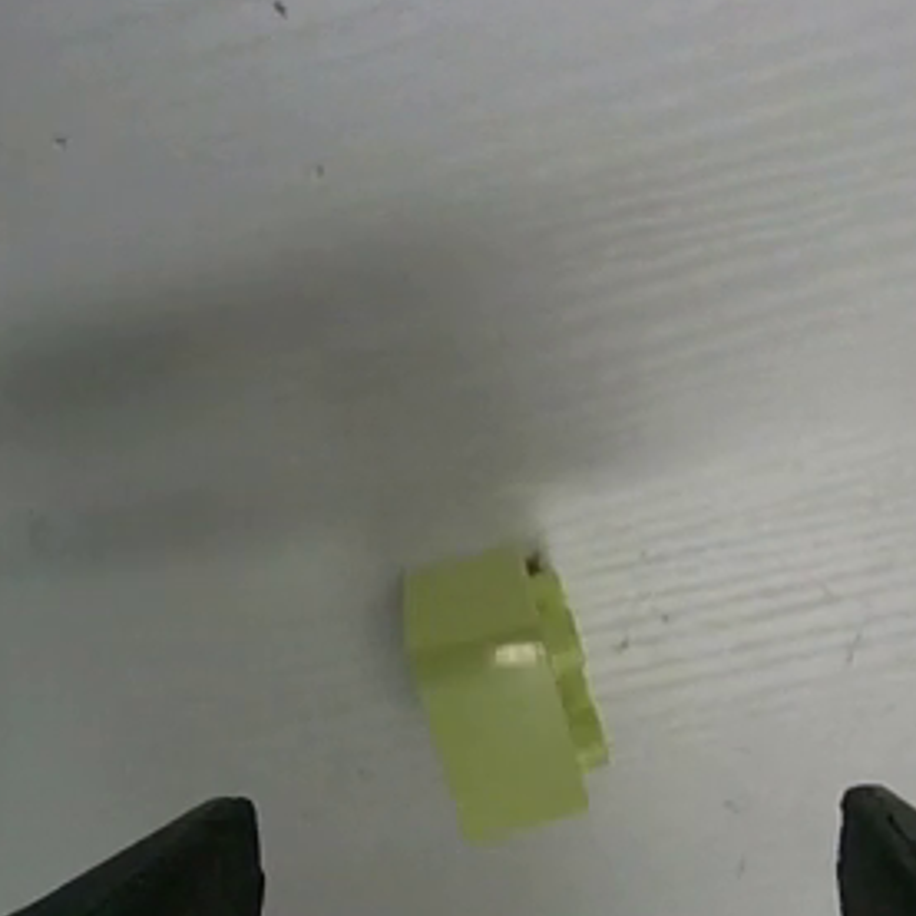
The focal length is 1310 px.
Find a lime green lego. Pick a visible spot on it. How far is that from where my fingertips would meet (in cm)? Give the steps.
Where the fingertips would meet: at (549, 820), depth ~ 14.9 cm
Lime green lego: at (491, 626), depth ~ 18.0 cm
Forward = object depth - fingertip depth = 18.0 - 14.9 = 3.1 cm
Right of the fingertips ~ -0.9 cm
Down from the fingertips ~ -2.3 cm
Straight-line distance = sqrt(forward**2 + right**2 + down**2) = sqrt(3.1**2 + (-0.9)**2 + (-2.3)**2) = 4.0 cm
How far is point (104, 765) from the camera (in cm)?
21.0
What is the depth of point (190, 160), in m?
0.18
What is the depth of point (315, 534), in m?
0.20
